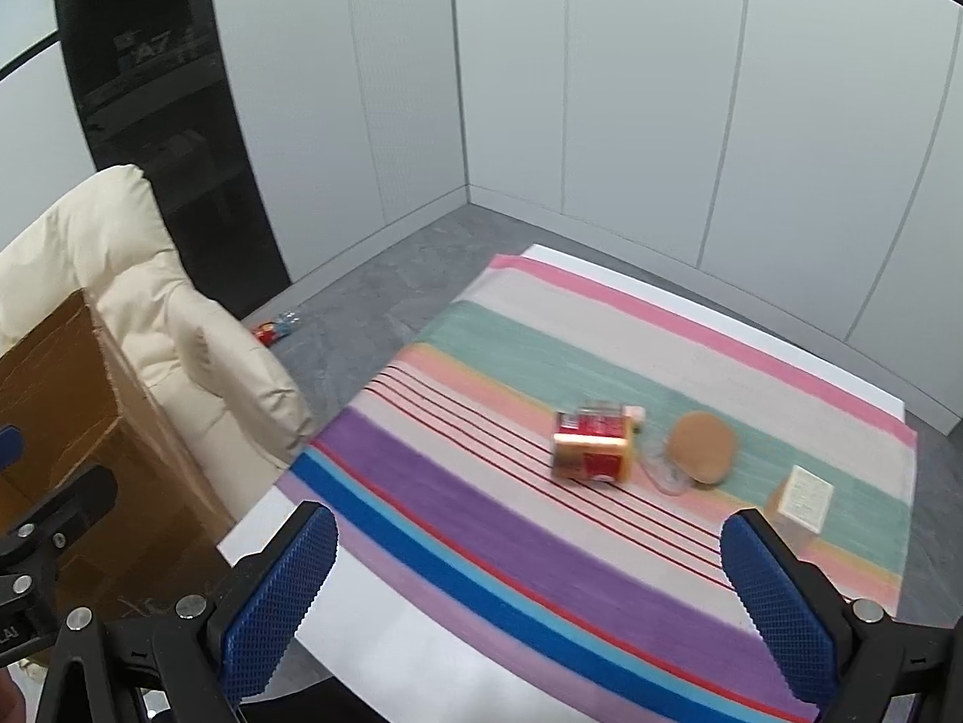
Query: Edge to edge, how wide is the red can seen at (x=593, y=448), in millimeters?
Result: 61 mm
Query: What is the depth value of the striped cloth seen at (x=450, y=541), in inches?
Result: 13.6 in
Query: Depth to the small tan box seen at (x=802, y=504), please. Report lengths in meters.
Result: 0.301 m
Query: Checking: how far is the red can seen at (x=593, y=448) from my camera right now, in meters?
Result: 0.346 m
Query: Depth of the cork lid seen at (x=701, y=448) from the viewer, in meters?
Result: 0.365 m
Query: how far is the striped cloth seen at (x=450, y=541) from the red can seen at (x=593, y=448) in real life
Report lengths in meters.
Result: 0.135 m
